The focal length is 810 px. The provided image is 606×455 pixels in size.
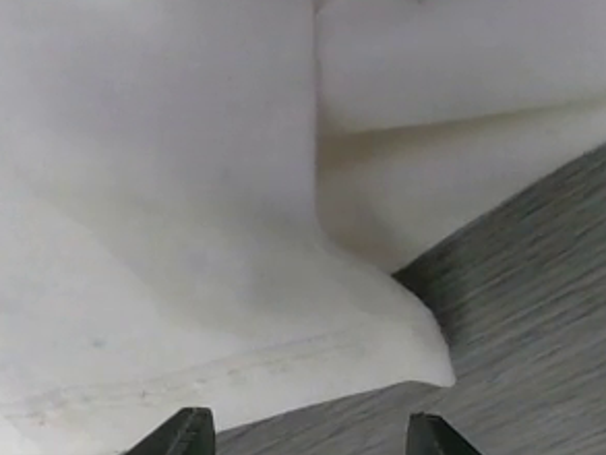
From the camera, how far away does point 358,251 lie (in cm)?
15.6

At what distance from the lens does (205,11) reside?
0.462ft

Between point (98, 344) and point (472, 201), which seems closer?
point (472, 201)

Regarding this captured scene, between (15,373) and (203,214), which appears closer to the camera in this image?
(203,214)

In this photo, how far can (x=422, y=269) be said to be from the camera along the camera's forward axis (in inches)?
6.43

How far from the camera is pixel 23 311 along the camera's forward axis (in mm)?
182

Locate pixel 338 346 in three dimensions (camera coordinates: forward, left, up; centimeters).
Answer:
(16.5, -0.7, -2.5)

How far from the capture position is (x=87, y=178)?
15.8cm

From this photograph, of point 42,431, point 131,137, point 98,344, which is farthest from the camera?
point 42,431

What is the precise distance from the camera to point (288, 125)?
0.476ft

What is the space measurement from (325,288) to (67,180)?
0.05 m

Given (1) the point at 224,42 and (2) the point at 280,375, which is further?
(2) the point at 280,375

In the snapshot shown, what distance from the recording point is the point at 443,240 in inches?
6.26

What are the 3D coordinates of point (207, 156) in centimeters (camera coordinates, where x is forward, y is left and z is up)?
(15.0, 1.7, 1.3)

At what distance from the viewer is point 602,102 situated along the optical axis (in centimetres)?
12.9

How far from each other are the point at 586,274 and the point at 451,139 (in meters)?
0.04

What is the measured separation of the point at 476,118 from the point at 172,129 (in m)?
0.05

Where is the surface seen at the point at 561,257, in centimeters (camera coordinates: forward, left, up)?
(15.3, -4.9, -0.6)

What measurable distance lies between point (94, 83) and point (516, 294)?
8.9cm

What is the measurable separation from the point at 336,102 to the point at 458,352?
0.06 metres

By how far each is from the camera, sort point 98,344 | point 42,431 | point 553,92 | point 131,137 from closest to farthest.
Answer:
point 553,92 → point 131,137 → point 98,344 → point 42,431

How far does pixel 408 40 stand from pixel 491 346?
6.7cm

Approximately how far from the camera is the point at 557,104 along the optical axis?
0.433 ft
